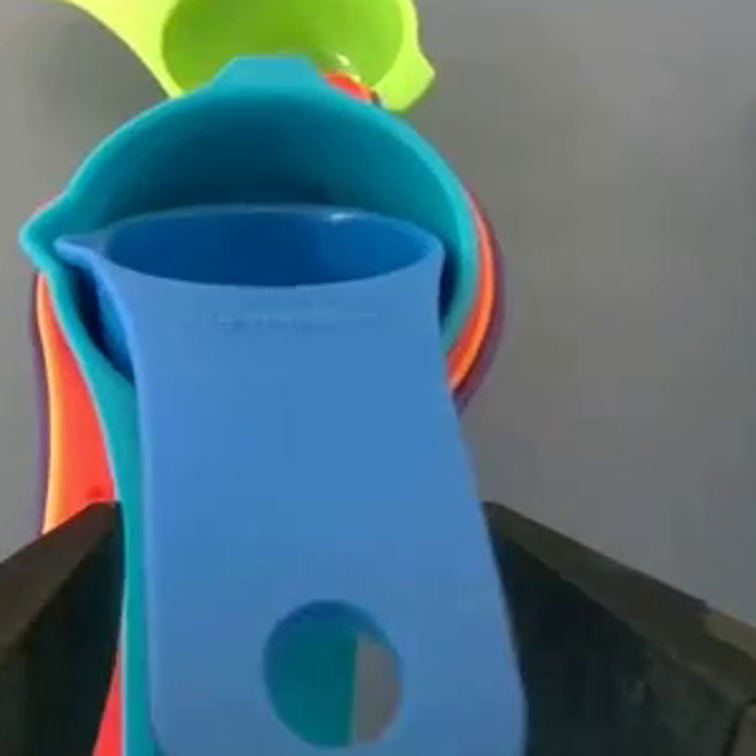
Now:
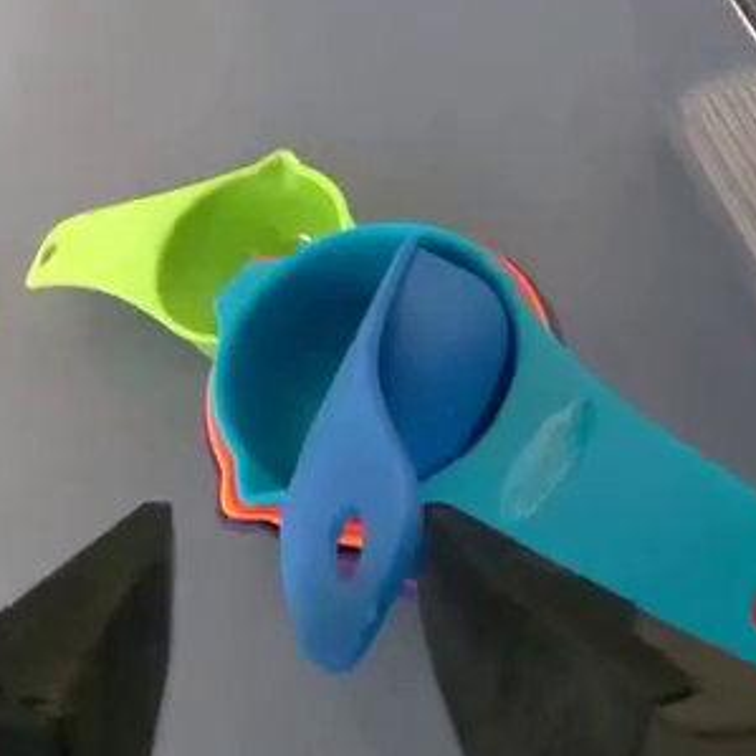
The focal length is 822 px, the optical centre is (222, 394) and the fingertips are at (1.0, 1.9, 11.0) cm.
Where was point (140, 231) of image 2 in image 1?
out of view
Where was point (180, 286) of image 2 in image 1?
[190, 49]
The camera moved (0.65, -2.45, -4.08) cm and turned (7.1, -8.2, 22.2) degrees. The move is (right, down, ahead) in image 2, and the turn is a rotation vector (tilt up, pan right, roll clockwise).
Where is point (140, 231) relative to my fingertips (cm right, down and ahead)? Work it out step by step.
Match in image 1: out of view, so can't triangulate
Depth ≈ 27.0 cm
Right of the camera = (x − centre x) × depth ÷ focal length = (140 − 222) × 27.0 ÷ 822 = -2.7 cm
Down from the camera = (y − centre y) × depth ÷ focal length = (231 − 394) × 27.0 ÷ 822 = -5.4 cm
From the fingertips = (right, down, depth) − fingertips = (-2.7, -5.4, 27.0) − (1.0, 1.9, 11.0) = (-3.7, -7.3, 16.0) cm
Would closing now pinch that exact spot? no
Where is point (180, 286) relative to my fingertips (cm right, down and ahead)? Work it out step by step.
Match in image 1: (190, 49)
Lens distortion: small
Without the rotation = (190, 49) rotated by (-7.1, 8.2, -22.2) degrees = (201, 176)
Disparity in y = 176 − 286 = -110 px
Pixels from centre = 176 − 394 = -218 px
Depth = (focal length × move down − pixels from centre × move ahead) ÷ disparity = (822 × (-2.45) − (-218) × (-4.08)) ÷ (-110) = (-2013.9 − 889.44) ÷ (-110) = -2903.34 ÷ (-110) = 26.4 cm
Right of the camera = (x − centre x) × depth ÷ focal length = (180 − 222) × 26.4 ÷ 822 = -1.3 cm
Down from the camera = (y − centre y) × depth ÷ focal length = (286 − 394) × 26.4 ÷ 822 = -3.5 cm
From the fingertips = (right, down, depth) − fingertips = (-1.3, -3.5, 26.4) − (1.0, 1.9, 11.0) = (-2.3, -5.4, 15.4) cm
Would closing now pinch that exact spot? no
